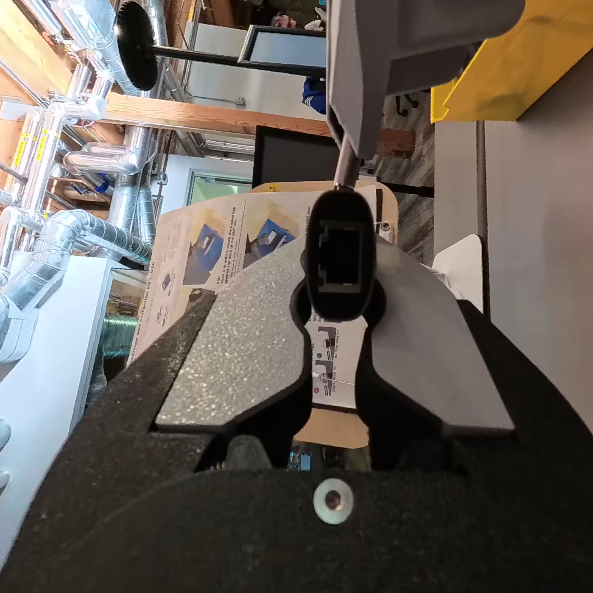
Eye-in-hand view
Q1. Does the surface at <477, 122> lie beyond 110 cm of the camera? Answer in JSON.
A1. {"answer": false}

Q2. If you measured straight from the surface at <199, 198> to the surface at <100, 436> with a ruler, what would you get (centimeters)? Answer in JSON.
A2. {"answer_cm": 498}

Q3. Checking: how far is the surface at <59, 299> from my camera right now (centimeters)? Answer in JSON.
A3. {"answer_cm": 276}

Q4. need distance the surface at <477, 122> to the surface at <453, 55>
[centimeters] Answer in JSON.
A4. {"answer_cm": 42}

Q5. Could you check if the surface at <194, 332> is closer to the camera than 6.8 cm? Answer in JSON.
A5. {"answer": false}

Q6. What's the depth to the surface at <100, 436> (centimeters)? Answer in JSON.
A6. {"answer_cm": 7}

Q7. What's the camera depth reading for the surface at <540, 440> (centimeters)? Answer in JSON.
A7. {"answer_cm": 6}

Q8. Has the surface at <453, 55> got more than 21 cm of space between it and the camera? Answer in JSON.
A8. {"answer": false}

